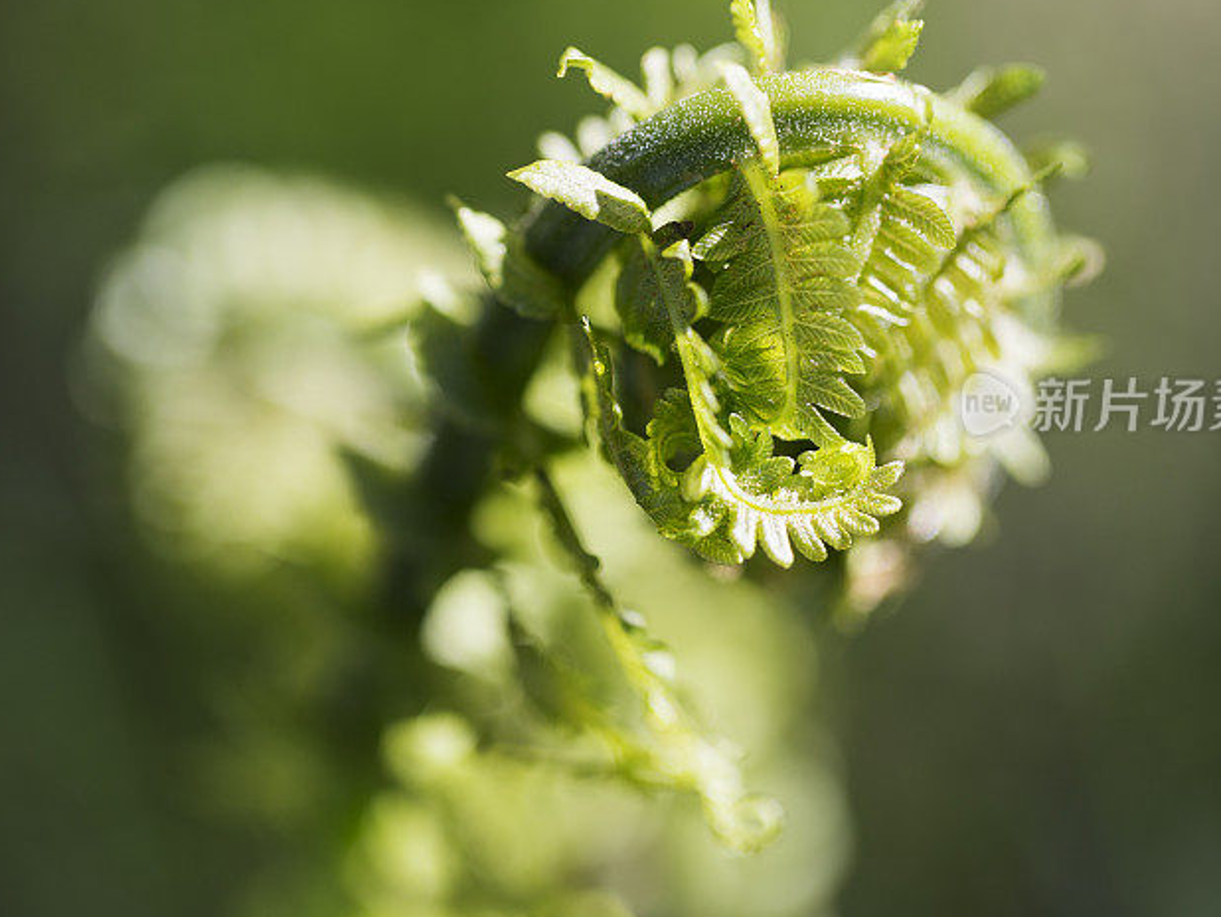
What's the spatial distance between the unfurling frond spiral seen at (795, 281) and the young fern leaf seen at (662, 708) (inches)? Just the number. 1.2
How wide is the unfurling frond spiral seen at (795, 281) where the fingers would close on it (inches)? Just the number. 1.5
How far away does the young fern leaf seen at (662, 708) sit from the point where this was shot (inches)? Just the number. 5.5
